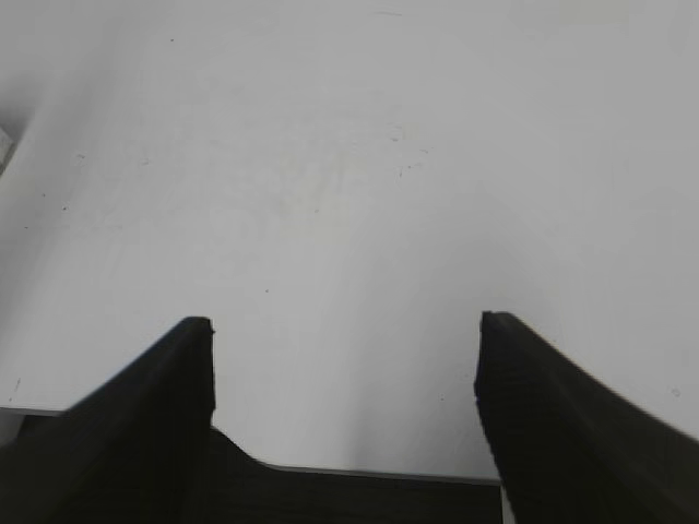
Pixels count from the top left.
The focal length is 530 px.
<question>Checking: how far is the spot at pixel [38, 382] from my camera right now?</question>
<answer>36.8 centimetres</answer>
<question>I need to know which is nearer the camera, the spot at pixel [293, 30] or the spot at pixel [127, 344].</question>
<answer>The spot at pixel [127, 344]</answer>
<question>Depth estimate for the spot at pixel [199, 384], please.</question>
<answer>10.9 centimetres</answer>
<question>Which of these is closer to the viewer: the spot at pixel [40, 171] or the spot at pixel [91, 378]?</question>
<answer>The spot at pixel [91, 378]</answer>
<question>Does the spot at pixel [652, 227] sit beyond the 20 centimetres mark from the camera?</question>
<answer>Yes</answer>
